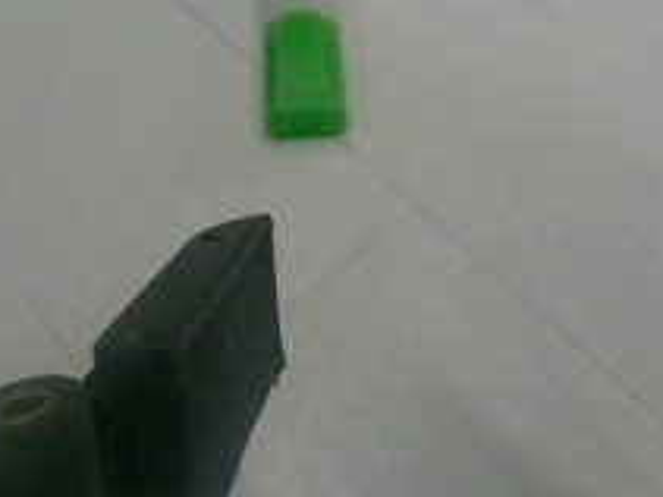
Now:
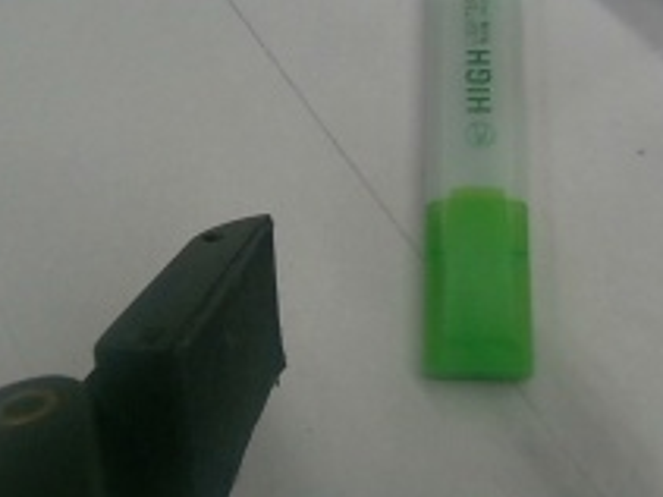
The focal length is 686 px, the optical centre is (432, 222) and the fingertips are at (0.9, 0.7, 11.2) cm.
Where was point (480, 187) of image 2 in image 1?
[301, 11]
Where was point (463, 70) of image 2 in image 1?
out of view
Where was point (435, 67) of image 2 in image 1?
out of view
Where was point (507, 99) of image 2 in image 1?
out of view
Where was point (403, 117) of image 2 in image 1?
out of view
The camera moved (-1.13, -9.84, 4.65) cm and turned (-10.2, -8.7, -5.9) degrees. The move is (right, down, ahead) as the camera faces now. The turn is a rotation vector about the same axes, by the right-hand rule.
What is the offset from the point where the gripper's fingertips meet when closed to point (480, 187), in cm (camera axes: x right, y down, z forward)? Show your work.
Same point in image 1: (301, 11)
Lens distortion: small
With the camera's turn undone = (301, 11) rotated by (10.2, 8.7, 5.9) degrees = (431, -135)
Shift in y = -135 - 187 = -322 px
Pixels from centre = -135 - 222 = -357 px
Depth = (focal length * move down - pixels from centre * move ahead) / shift = (686 * (-9.84) - (-357) * 4.65) / (-322) = (-6750.24 - (-1660.05)) / (-322) = -5090.19 / (-322) = 15.8 cm
Right of the camera = (x - centre x) * depth / focal length = (480 - 432) * 15.8 / 686 = 1.1 cm
Down from the camera = (y - centre y) * depth / focal length = (187 - 222) * 15.8 / 686 = -0.8 cm
Offset = (right, down, depth) - fingertips = (1.1, -0.8, 15.8) - (0.9, 0.7, 11.2) = (0.2, -1.5, 4.6) cm
Would closing now pinch that exact spot? no
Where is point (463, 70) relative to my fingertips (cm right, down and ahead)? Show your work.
Same point in image 1: out of view, so can't triangulate
Depth by eye: about 17.2 cm
Right of the camera = (x - centre x) * depth / focal length = (463 - 432) * 17.2 / 686 = 0.8 cm
Down from the camera = (y - centre y) * depth / focal length = (70 - 222) * 17.2 / 686 = -3.8 cm
Offset = (right, down, depth) - fingertips = (0.8, -3.8, 17.2) - (0.9, 0.7, 11.2) = (-0.1, -4.5, 6.0) cm
Would closing now pinch that exact spot? no
